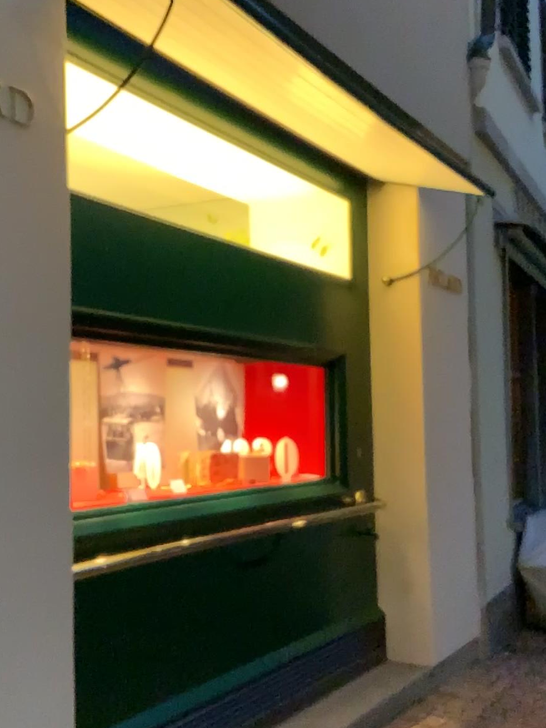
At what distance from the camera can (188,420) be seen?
4.82 m

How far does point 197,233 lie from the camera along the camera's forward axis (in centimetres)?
419

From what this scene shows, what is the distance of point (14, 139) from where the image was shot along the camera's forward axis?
2708mm

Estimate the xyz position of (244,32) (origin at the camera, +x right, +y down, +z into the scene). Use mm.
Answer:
(-93, -1078, 3264)

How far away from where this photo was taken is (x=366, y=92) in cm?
395

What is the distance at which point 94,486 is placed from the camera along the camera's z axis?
396 centimetres

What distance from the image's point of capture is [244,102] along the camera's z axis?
413 centimetres

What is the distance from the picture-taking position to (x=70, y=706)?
290 cm

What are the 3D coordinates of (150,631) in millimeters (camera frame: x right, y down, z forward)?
(-466, 1019, 3795)

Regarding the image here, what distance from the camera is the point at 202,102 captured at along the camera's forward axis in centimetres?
423

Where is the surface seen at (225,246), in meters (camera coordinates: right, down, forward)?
(-0.21, -0.51, 4.41)

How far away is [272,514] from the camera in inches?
188
